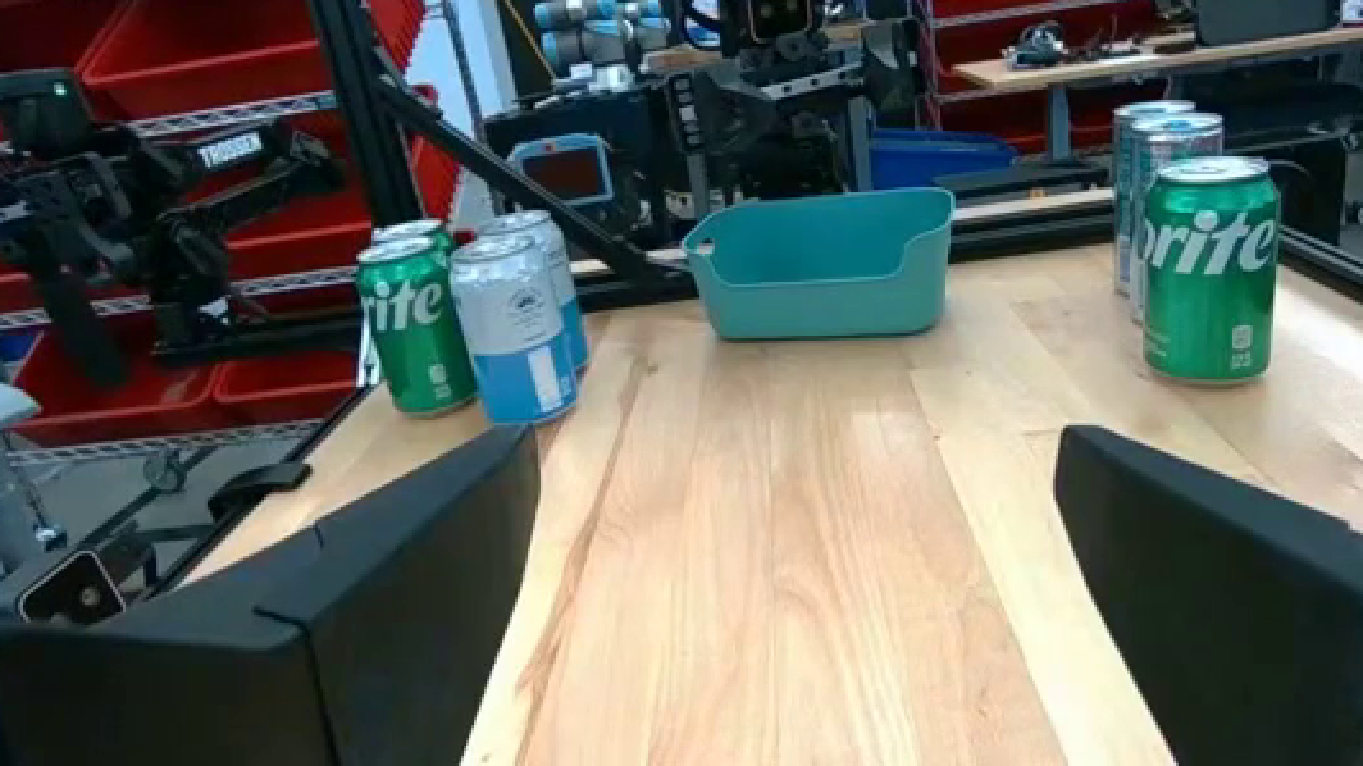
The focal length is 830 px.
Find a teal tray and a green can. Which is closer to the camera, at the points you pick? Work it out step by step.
Teal tray: pixel (864, 257), depth ≈ 70.7 cm
Green can: pixel (1213, 198), depth ≈ 43.3 cm
Depths: 43.3 < 70.7
Closer to the camera: green can
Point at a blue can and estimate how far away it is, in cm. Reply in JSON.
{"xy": [529, 224], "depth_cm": 58.4}
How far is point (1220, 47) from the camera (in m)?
2.371
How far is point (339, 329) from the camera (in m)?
0.836
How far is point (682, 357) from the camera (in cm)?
63.9
